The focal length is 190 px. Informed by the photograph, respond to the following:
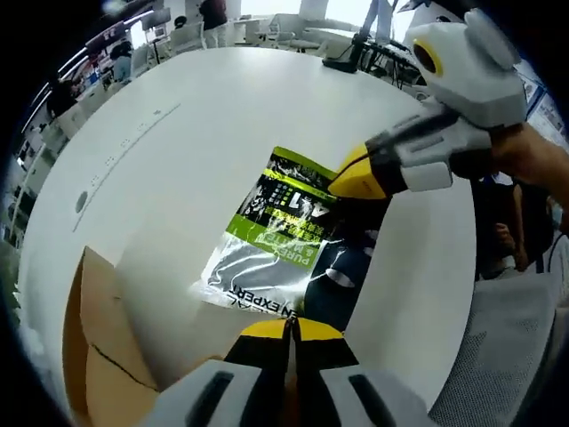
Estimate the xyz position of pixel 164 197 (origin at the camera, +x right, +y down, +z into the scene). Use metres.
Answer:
(-0.142, -0.038, 0.168)

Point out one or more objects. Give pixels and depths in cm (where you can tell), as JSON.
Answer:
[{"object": "box", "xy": [96, 351]}, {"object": "white table", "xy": [205, 116], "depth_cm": 22.3}, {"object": "soft pouch", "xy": [283, 233], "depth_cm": 15.4}]

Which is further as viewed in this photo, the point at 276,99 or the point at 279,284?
the point at 276,99

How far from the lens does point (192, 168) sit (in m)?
0.184

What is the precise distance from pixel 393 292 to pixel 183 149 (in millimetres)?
293

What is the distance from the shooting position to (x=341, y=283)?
0.482 feet

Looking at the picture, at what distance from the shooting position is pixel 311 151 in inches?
8.13

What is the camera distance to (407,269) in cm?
16.5

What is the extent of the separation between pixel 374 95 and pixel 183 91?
41.4 cm

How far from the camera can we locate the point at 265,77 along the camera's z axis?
0.285 metres

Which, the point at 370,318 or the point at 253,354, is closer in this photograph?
the point at 253,354

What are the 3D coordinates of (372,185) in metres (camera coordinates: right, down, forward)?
(0.054, -0.032, 0.118)

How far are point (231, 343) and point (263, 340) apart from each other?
7.7 centimetres

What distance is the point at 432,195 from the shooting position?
20.8 cm

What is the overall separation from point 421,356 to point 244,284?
0.197 metres

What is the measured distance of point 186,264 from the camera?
14.7cm

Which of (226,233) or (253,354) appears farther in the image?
(226,233)

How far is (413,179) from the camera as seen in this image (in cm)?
9.3
